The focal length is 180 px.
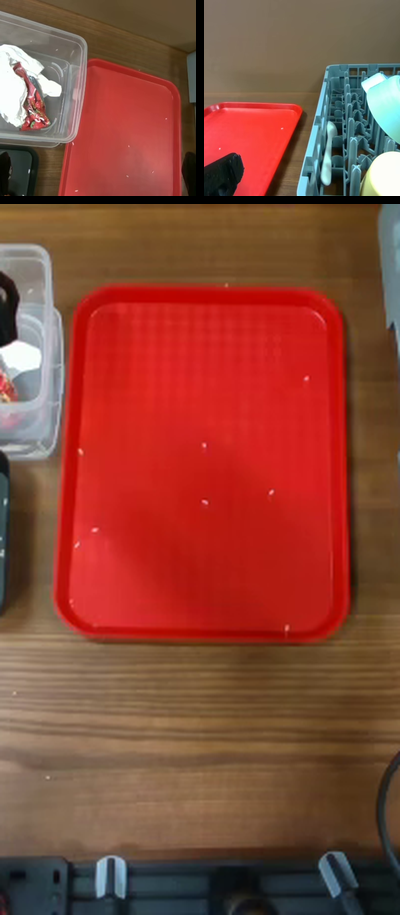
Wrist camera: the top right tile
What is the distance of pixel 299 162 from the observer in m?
0.34

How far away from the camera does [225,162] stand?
85mm

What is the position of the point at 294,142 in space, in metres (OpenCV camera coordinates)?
(-0.016, 0.098, 0.396)

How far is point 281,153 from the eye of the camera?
1.154 feet

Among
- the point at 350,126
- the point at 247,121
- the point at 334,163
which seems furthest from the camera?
the point at 247,121

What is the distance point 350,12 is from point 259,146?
1.425ft

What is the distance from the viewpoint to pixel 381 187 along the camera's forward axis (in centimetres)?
17.3

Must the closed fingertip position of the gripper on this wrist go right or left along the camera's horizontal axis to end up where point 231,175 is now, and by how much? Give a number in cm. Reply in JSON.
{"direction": "left", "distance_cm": 4.6}

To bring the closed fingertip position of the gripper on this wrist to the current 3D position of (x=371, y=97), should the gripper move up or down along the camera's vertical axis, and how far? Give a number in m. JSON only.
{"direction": "up", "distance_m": 0.036}

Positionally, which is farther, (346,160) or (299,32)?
(299,32)

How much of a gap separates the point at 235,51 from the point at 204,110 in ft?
0.71

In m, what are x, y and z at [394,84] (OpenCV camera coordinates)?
(0.127, -0.018, 0.227)

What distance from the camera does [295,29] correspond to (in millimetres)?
551

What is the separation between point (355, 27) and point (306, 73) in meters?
0.21

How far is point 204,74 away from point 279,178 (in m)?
0.54

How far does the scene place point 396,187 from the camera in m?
0.17

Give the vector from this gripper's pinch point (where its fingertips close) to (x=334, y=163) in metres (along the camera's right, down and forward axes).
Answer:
(0.046, 0.080, 0.212)

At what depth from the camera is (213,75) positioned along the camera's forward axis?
685mm

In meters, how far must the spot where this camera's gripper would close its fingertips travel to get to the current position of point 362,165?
0.23

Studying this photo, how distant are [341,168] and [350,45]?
38.3 centimetres

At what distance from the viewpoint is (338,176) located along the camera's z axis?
0.30 metres

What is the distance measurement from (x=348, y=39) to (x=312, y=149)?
41.3 cm

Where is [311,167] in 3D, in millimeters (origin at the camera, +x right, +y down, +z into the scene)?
(12, 84, 214)

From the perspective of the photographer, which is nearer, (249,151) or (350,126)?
(350,126)

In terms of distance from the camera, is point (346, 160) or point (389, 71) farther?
point (389, 71)

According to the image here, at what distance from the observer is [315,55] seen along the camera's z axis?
0.57 metres

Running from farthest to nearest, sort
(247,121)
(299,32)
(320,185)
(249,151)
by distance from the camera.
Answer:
(299,32) > (247,121) > (249,151) > (320,185)
